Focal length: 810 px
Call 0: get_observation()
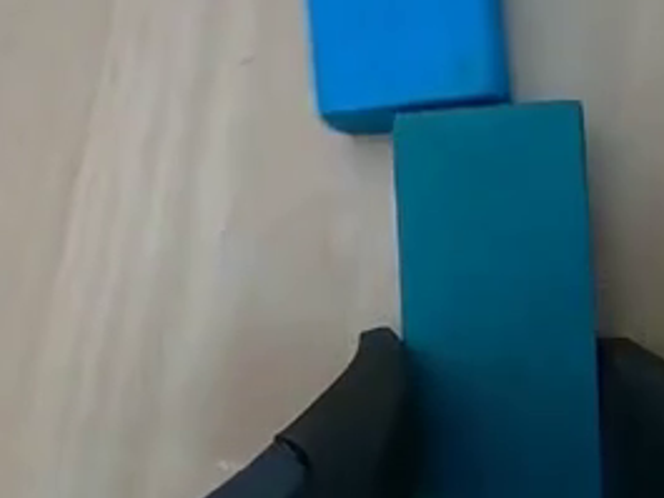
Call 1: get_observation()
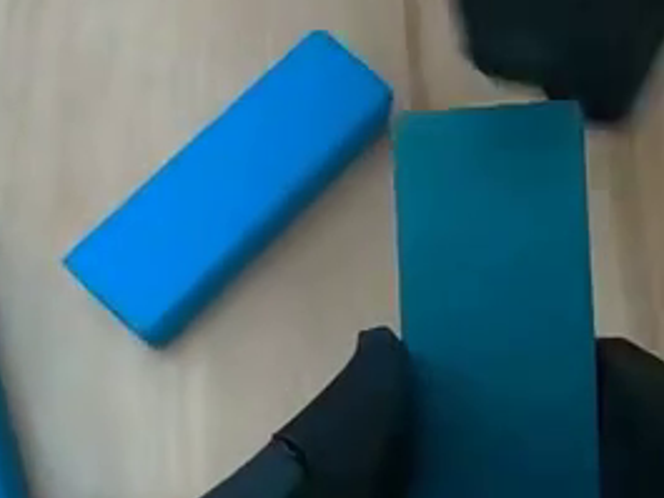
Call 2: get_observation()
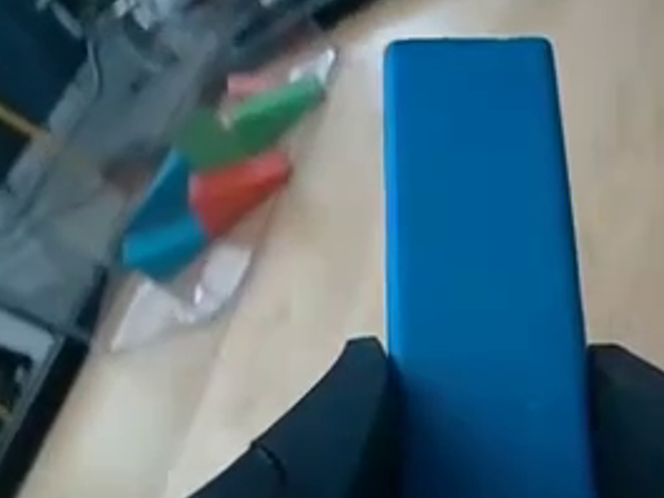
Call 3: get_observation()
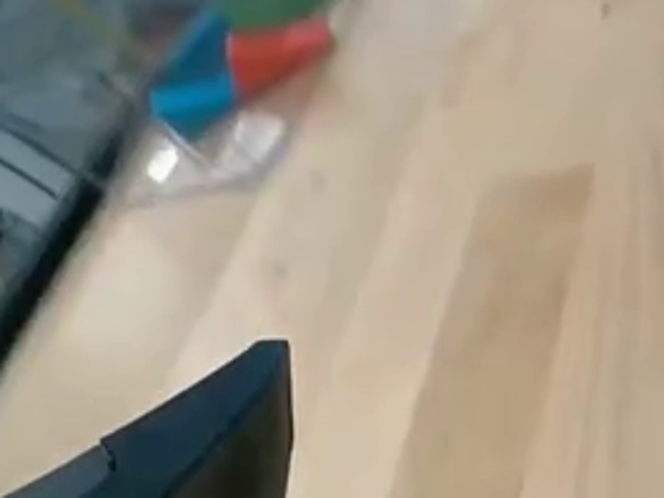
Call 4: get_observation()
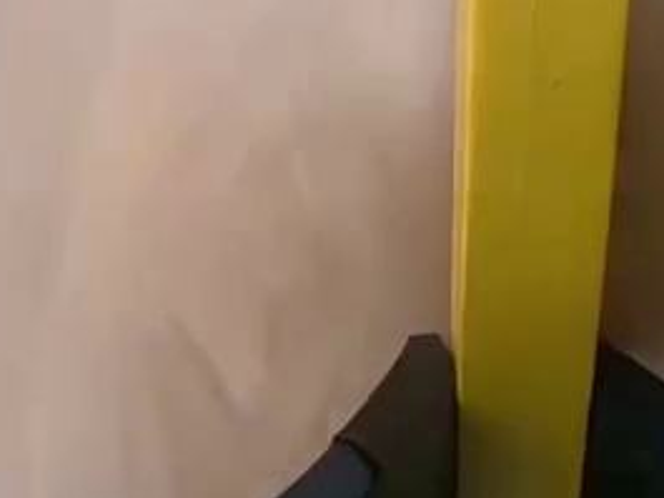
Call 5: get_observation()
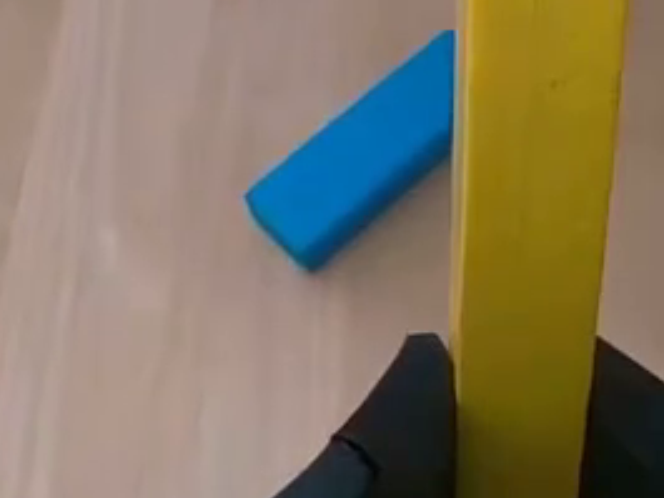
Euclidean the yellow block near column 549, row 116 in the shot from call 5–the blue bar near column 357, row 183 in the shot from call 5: 13.9 centimeters
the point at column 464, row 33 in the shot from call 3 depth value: 40.7 centimeters
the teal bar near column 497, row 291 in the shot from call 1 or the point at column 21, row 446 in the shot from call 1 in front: The teal bar near column 497, row 291 in the shot from call 1
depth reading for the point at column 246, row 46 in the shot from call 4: 11.2 centimeters
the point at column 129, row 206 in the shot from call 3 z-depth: 52.1 centimeters
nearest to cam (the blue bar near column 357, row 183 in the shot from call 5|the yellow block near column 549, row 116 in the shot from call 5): The yellow block
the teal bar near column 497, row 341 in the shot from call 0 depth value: 9.5 centimeters
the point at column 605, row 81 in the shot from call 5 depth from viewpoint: 7.2 centimeters
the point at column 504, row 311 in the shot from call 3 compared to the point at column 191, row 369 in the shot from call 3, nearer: The point at column 504, row 311 in the shot from call 3
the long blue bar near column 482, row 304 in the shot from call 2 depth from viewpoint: 9.9 centimeters
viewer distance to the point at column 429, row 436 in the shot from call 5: 7.6 centimeters
